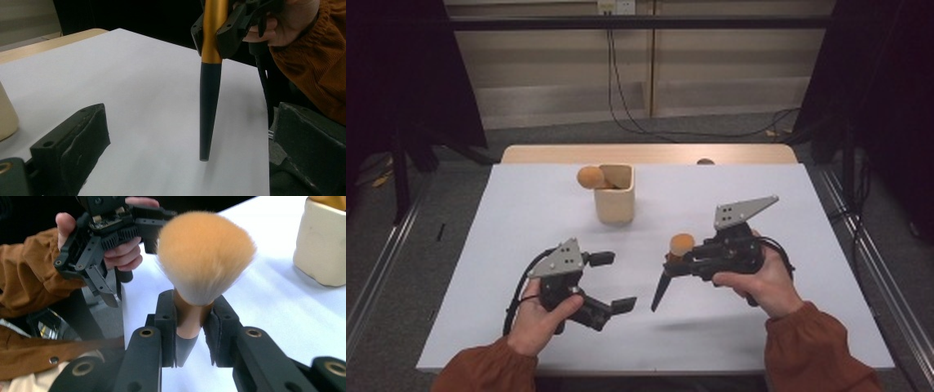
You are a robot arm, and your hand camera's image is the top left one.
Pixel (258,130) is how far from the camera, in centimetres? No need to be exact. 29 centimetres or so.
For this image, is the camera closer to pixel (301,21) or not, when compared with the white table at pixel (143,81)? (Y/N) Y.
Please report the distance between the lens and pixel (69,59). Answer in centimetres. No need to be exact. I'd say 39 centimetres.
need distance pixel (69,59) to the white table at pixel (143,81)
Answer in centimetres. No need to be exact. Roughly 18 centimetres.
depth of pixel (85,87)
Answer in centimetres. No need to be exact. About 32 centimetres.
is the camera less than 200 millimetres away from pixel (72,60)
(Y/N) N.
